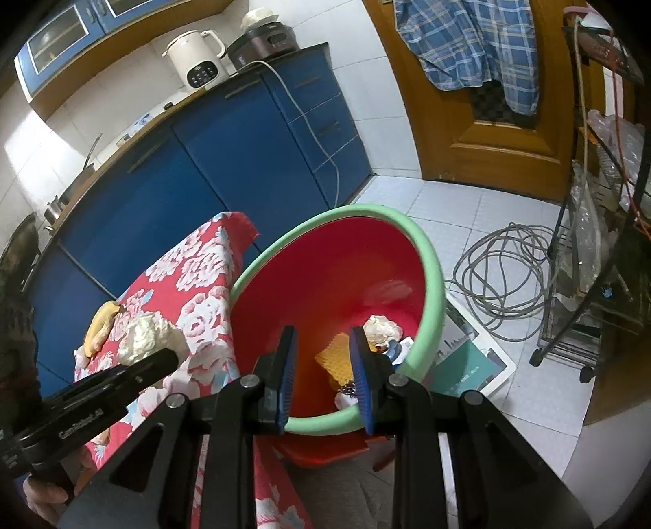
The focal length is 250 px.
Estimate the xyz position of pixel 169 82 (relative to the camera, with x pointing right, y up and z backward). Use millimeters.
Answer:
(-759, 917, -787)

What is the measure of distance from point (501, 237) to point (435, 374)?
0.68 meters

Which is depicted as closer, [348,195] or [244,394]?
[244,394]

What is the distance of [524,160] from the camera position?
683 millimetres

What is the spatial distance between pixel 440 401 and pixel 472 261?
0.84m

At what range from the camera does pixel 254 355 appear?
305mm

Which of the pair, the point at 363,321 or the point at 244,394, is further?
the point at 363,321

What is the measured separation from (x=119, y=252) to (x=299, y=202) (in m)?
0.70

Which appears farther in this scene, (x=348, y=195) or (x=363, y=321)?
(x=348, y=195)

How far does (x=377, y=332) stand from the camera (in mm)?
402

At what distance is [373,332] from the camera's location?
0.41m

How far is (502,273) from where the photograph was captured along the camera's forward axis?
2.211 ft

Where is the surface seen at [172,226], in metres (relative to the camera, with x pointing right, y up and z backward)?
(-0.456, 0.129, -0.647)

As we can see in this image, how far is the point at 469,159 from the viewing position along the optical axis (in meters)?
0.86

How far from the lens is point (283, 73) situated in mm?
731

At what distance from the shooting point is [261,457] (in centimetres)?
14.6

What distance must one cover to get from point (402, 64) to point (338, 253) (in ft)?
2.92
